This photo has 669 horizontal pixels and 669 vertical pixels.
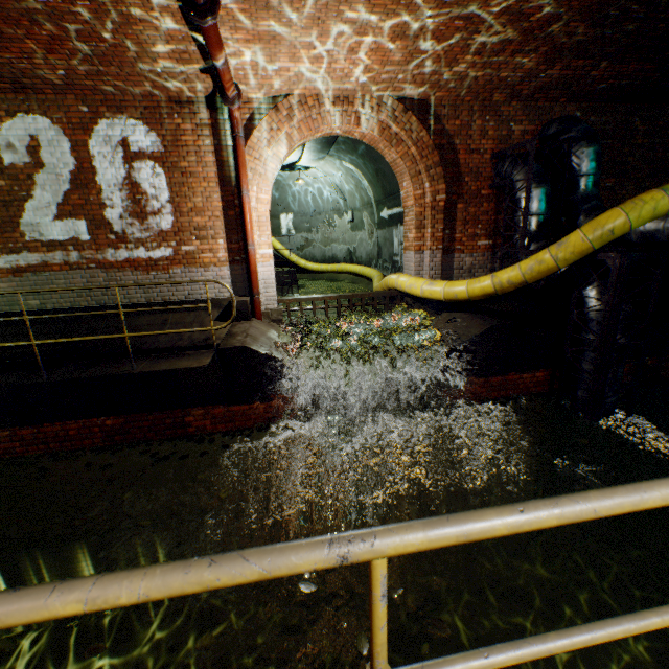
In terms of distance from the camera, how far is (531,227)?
21.7 ft

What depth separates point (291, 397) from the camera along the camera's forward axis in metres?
5.58

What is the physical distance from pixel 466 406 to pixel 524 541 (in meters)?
3.48

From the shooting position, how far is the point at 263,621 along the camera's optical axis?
5.98 metres

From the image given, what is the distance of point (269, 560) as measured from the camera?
550 mm

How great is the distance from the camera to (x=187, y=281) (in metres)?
4.97

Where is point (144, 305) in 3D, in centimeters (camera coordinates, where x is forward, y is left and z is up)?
(694, 393, 60)

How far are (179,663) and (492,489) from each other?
6.41 m

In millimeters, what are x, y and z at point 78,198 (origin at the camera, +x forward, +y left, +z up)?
(6336, 4841, 2584)

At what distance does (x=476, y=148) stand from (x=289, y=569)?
28.3 ft

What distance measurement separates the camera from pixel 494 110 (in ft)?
23.3

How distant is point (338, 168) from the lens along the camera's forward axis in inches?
502

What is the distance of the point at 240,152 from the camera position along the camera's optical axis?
6277 millimetres

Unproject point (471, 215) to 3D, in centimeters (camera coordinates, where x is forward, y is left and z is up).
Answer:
(764, -314, 271)

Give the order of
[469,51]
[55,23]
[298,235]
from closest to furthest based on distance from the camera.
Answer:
[55,23]
[469,51]
[298,235]

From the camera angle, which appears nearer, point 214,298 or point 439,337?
point 439,337

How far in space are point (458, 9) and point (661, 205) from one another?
389cm

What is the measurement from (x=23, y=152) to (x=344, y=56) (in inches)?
233

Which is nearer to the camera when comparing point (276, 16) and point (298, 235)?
point (276, 16)

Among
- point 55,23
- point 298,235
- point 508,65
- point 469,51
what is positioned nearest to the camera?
point 55,23

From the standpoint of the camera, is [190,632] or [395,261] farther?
[395,261]

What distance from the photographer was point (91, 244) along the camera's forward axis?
21.6 ft

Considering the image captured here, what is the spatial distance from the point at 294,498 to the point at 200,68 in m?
7.61
